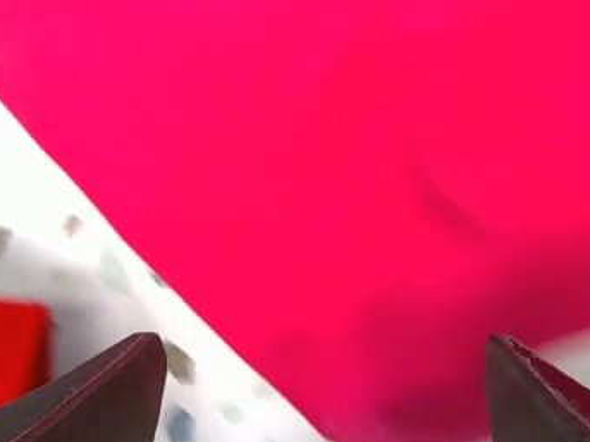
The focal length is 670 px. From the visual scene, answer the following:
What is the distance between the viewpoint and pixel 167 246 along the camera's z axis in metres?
0.24

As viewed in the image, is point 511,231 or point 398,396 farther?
point 398,396

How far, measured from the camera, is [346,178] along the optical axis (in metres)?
0.21

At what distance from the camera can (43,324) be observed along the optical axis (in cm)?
22.4

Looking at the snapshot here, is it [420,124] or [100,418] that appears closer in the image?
[100,418]

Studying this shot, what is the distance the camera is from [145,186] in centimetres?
24.5

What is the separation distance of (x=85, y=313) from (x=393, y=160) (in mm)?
135

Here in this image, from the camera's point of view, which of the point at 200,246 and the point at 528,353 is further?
the point at 200,246

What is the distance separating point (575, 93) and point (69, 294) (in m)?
0.20

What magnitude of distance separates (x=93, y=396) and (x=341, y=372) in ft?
0.40

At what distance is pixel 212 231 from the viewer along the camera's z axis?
0.772 ft

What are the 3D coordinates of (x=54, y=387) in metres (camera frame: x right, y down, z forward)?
(-0.039, 0.027, 0.112)

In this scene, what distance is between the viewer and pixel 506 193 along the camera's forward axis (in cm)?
18.9

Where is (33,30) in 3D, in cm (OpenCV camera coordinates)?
(-9.5, -7.0, 25.7)

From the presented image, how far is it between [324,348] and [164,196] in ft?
0.26

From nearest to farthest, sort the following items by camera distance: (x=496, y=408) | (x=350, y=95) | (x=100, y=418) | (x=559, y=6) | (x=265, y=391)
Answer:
1. (x=100, y=418)
2. (x=496, y=408)
3. (x=559, y=6)
4. (x=350, y=95)
5. (x=265, y=391)

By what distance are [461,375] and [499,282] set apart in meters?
0.03

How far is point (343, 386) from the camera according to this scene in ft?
0.72

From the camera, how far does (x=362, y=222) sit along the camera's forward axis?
0.696ft

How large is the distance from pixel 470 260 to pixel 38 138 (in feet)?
0.55

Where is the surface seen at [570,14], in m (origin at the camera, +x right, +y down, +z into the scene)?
(0.076, -0.057, 0.179)

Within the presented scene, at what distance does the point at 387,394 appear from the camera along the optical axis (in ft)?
0.70

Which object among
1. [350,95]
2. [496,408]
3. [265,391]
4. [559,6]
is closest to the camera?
[496,408]
